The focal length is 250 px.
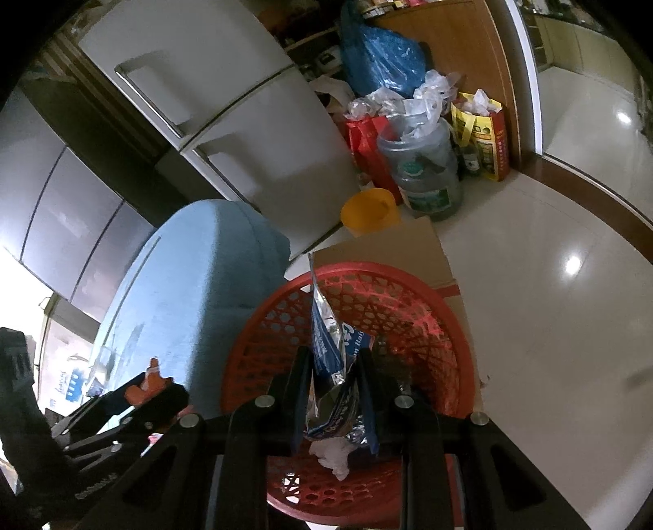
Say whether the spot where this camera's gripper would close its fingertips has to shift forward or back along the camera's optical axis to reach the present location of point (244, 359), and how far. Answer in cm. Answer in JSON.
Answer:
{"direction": "forward", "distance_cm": 11.7}

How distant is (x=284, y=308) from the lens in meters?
0.28

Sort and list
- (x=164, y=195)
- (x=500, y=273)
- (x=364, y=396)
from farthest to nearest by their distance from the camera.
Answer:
1. (x=164, y=195)
2. (x=500, y=273)
3. (x=364, y=396)

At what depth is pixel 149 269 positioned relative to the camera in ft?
1.51

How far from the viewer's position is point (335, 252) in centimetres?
44.2

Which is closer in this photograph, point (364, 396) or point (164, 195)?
point (364, 396)

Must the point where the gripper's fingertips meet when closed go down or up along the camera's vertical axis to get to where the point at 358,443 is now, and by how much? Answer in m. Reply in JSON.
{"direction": "down", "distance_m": 0.114}

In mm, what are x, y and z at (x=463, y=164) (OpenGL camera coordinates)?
(568, 509, -872)

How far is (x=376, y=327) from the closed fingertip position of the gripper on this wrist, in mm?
173

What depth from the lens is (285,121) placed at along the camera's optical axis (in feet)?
2.49

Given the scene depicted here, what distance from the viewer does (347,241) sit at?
441 millimetres

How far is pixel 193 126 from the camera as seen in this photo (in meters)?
0.61

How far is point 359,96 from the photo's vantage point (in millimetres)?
950

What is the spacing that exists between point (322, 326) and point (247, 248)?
0.25 m

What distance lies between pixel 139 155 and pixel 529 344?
1.97 metres

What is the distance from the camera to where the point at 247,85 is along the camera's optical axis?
0.61m

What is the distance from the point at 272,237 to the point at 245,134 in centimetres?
59.8

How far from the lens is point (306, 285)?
0.26m

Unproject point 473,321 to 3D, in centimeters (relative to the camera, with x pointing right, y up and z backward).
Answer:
(42.9, -11.3, -65.8)

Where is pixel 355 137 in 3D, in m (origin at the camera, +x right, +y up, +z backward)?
(0.103, 0.584, -0.876)

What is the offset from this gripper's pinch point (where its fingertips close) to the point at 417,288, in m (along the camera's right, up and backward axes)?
(0.073, 0.033, -0.073)

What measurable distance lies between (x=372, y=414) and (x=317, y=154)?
3.261ft

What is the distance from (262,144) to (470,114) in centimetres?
77.5

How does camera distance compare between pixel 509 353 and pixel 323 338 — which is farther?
pixel 509 353

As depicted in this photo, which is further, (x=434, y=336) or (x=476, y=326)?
(x=476, y=326)

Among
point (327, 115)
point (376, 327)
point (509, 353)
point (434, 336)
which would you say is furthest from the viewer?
point (327, 115)

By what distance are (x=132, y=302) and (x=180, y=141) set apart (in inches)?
21.83
